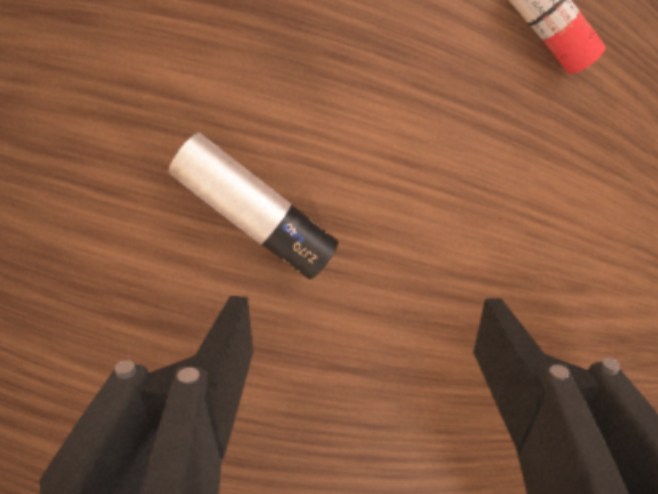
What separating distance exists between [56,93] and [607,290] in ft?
0.954

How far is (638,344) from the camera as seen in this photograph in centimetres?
20.8

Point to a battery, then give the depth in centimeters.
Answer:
[253, 207], 13.7 centimeters

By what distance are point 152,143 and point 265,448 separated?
13.6 cm

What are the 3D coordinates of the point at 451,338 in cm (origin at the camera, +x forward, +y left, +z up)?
(17.7, -5.5, -4.2)

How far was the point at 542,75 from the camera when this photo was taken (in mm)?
175

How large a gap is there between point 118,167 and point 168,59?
4.6cm

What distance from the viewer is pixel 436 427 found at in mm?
181

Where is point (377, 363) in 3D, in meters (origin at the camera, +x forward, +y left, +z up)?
(0.171, -0.021, -0.050)

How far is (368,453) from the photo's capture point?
17.5 cm

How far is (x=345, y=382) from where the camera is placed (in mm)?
169

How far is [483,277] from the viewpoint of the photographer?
6.98 inches

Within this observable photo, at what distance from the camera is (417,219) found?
16.8cm

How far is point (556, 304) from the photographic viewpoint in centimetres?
18.8

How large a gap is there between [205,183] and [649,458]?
144 mm
